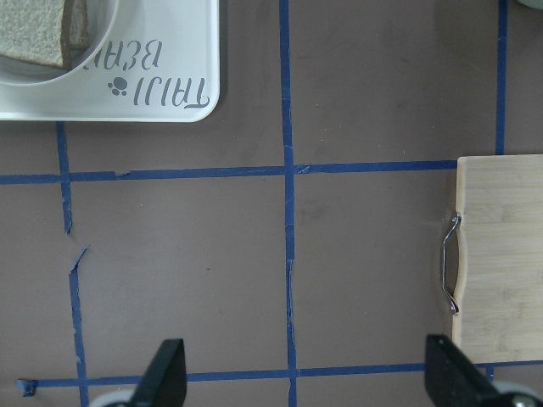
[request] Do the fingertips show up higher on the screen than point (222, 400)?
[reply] Yes.
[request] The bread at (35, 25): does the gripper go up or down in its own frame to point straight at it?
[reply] Up.
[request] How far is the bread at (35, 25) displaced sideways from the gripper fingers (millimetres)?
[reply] 244 millimetres left.
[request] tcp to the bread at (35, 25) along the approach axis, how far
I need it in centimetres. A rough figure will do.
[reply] 24 centimetres.
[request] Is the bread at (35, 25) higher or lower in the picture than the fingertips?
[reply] Higher.
